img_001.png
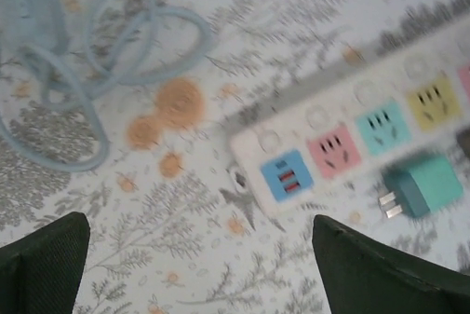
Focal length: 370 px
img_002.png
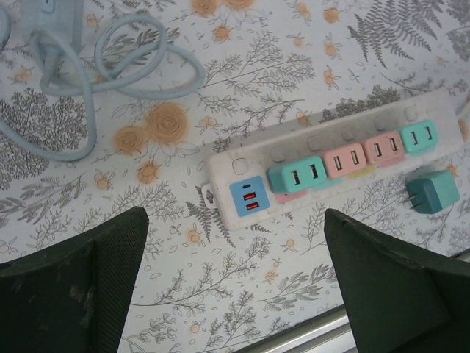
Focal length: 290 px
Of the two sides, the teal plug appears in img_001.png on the right.
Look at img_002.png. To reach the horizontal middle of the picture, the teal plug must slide left.
